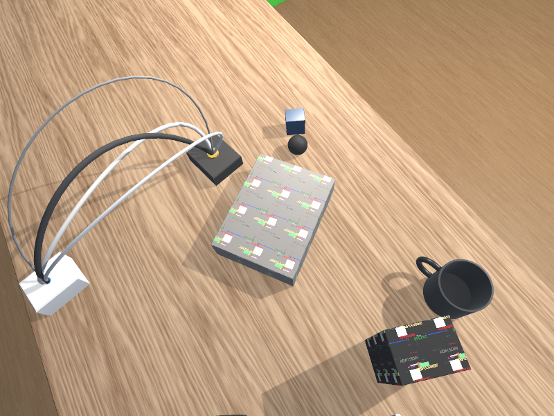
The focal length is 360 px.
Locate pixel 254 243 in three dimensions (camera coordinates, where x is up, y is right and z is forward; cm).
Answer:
(-6.4, -4.0, 63.9)

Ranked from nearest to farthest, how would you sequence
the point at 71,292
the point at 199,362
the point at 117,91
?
1. the point at 199,362
2. the point at 71,292
3. the point at 117,91

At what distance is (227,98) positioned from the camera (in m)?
0.859

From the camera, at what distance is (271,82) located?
0.873 metres

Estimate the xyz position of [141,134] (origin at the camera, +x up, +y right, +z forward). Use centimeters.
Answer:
(11.6, -21.5, 56.6)

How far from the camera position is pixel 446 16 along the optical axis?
1977mm

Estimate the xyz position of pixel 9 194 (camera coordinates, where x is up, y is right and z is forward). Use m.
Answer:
(0.020, -0.400, 0.531)

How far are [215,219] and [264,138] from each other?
8.61 inches

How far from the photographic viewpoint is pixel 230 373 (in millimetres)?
603

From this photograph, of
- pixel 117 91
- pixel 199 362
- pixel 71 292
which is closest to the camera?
pixel 199 362

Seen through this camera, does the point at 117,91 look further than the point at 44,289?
Yes

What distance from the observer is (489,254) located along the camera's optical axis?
0.662m

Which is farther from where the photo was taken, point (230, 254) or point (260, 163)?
point (260, 163)

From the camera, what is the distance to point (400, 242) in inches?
26.85

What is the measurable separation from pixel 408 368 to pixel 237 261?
13.54 inches

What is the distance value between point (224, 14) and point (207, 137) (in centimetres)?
56.5

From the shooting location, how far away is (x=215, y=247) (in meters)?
0.646

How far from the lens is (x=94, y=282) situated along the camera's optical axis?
0.685 metres

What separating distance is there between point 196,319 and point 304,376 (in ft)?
0.702

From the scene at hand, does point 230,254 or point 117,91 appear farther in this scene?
point 117,91

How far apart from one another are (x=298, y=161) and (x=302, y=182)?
0.101 meters

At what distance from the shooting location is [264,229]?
0.650 m

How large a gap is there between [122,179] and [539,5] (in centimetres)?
239.6
